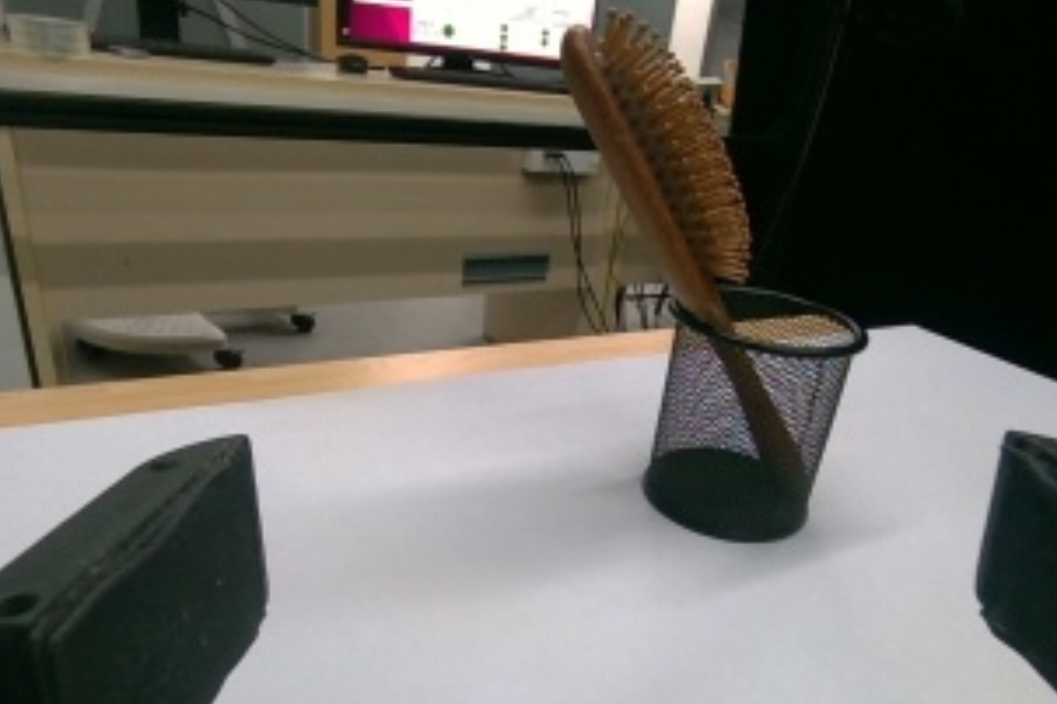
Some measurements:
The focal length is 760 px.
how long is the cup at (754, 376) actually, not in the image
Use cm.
~12.4 cm.

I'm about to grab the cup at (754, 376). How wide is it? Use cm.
~7.5 cm.

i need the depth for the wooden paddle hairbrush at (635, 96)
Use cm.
~28.4 cm.

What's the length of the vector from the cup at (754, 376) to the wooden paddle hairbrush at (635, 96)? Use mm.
~122 mm.

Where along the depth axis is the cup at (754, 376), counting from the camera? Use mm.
~320 mm.

